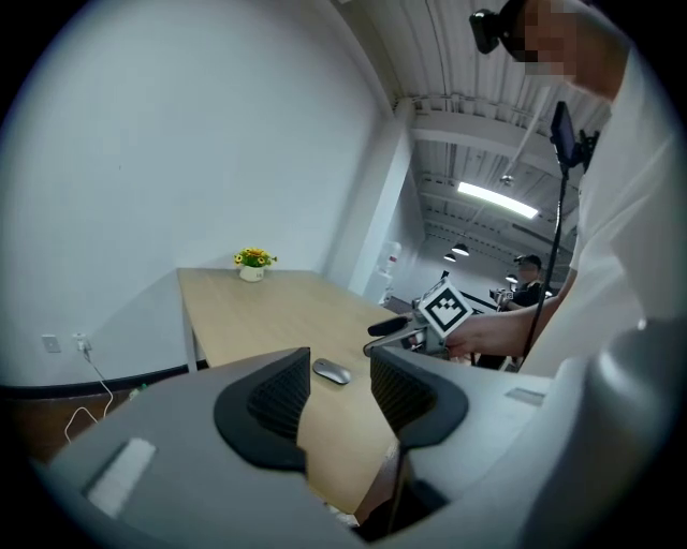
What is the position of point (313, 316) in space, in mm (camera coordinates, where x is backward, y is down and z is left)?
(-680, 188, 132)

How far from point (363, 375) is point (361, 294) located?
5.547ft

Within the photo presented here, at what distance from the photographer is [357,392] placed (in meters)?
0.362

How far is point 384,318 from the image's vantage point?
91.0 cm

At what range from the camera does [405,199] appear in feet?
9.596

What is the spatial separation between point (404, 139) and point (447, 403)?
7.126 feet

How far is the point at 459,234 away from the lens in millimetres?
4291

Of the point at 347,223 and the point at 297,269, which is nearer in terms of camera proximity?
the point at 297,269

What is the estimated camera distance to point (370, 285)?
2.419 m

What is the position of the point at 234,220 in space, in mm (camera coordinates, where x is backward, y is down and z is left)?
(-749, -286, 589)

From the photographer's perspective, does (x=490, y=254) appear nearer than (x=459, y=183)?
No

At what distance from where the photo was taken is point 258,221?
34.13 inches

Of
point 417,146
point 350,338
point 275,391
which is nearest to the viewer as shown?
point 275,391

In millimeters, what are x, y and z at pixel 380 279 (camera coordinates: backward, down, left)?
(-2354, 86, -533)

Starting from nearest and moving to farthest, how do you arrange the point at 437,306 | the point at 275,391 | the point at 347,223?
the point at 275,391
the point at 437,306
the point at 347,223

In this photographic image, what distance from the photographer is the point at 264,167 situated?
758mm

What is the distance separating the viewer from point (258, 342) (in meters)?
0.416

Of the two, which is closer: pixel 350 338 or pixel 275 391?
pixel 275 391

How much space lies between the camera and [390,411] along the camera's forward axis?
0.289ft

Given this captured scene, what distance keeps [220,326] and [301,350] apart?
469mm

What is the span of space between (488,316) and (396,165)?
184.2 cm

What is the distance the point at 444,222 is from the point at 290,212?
16.010ft

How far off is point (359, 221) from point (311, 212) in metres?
0.594
